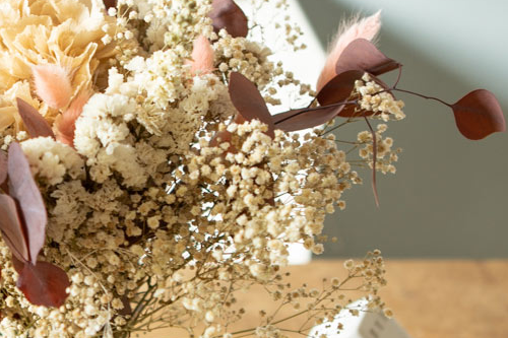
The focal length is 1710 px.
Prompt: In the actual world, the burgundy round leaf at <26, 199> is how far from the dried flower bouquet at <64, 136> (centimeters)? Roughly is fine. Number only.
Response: 6

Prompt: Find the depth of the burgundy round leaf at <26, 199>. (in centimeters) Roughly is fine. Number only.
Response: 75

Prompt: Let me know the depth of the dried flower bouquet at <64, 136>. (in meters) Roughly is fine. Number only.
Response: 0.80

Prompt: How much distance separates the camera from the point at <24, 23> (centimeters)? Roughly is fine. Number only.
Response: 81

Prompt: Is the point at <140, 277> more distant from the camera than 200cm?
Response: no

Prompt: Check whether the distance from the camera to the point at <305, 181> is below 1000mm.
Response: yes

